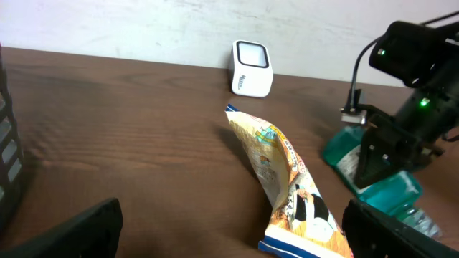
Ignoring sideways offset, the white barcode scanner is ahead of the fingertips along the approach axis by 42.7 centimetres.
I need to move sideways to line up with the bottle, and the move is 20.7 centimetres to the right.
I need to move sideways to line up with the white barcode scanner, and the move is 4.2 centimetres to the right.
